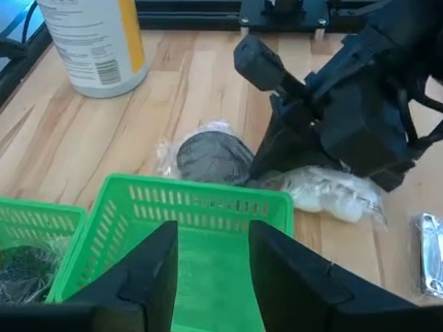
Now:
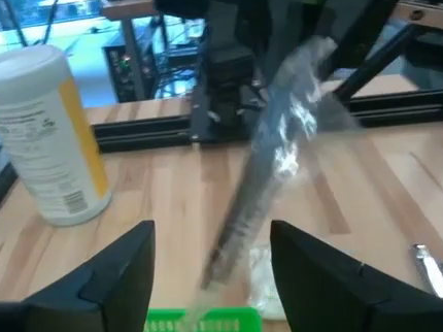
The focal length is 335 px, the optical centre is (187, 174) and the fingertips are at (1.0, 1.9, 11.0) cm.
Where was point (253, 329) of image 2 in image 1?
[283, 213]
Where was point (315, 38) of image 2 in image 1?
out of view
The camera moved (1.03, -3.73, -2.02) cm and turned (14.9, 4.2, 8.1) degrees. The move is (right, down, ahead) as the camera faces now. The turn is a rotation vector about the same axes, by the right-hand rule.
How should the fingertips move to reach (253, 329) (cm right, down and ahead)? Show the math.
In image 1: (283, 213)
Lens distortion: small
With the camera's turn undone = (283, 213) rotated by (-14.9, -4.2, -8.1) degrees = (273, 291)
Parallax in y = 291 - 329 = -38 px
Pixels from centre = 291 - 174 = 117 px
Depth = (focal length * move down - pixels from centre * move ahead) / parallax = (335 * (-3.73) - 117 * (-2.02)) / (-38) = (-1249.55 - (-236.34)) / (-38) = -1013.21 / (-38) = 26.7 cm
Right of the camera = (x - centre x) * depth / focal length = (253 - 187) * 26.7 / 335 = 5.3 cm
Down from the camera = (y - centre y) * depth / focal length = (329 - 174) * 26.7 / 335 = 12.4 cm
Offset = (right, down, depth) - fingertips = (5.3, 12.4, 26.7) - (1.0, 1.9, 11.0) = (4.3, 10.5, 15.7) cm
Between the fingers? no
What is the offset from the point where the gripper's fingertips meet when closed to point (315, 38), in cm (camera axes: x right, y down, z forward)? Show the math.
In image 1: out of view, so can't triangulate
Depth by eye: about 13.7 cm
Right of the camera = (x - centre x) * depth / focal length = (315 - 187) * 13.7 / 335 = 5.2 cm
Down from the camera = (y - centre y) * depth / focal length = (38 - 174) * 13.7 / 335 = -5.6 cm
Offset = (right, down, depth) - fingertips = (5.2, -5.6, 13.7) - (1.0, 1.9, 11.0) = (4.2, -7.5, 2.7) cm
Between the fingers? no
